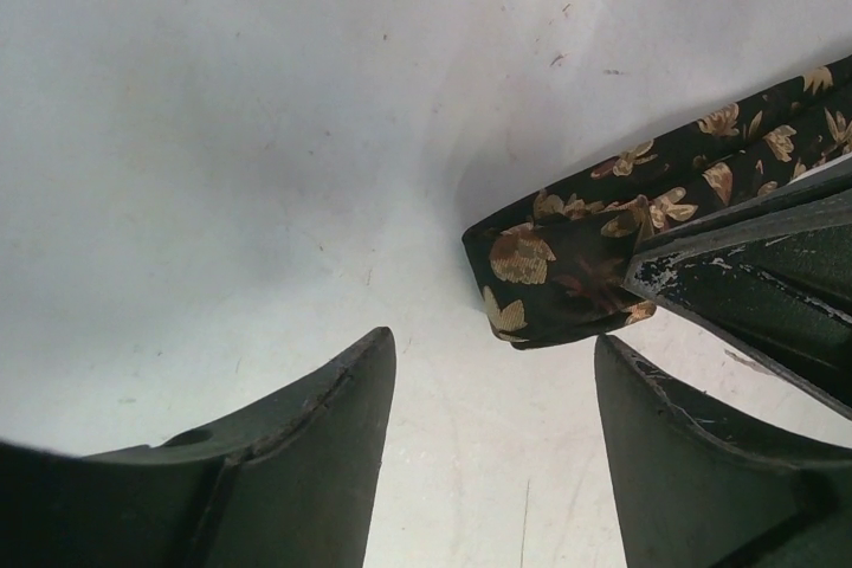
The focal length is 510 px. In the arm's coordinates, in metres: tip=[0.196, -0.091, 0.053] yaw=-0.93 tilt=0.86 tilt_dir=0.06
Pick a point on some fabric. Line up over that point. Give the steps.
Fabric: at (549, 249)
Where the gripper would land: (418, 310)
Gap right in the image ≈ 0.031 m
Gap up in the image ≈ 0.025 m
Image right, in the arm's axes = (cos(yaw), sin(yaw)) = (cos(-0.93), sin(-0.93)) = (0.598, -0.802)
Image up, in the arm's axes = (-sin(yaw), cos(yaw)) = (0.802, 0.598)
Move = gap right × image right + gap up × image up = 0.031 × (0.598, -0.802) + 0.025 × (0.802, 0.598) = (0.039, -0.010) m
New position = tip + move = (0.196, -0.091) + (0.039, -0.010) = (0.235, -0.101) m
Length of the move = √(0.039² + (-0.010)²) = 0.040 m
Lined up before the move (within 0.02 m)? 0.040 ≥ 0.02, so no
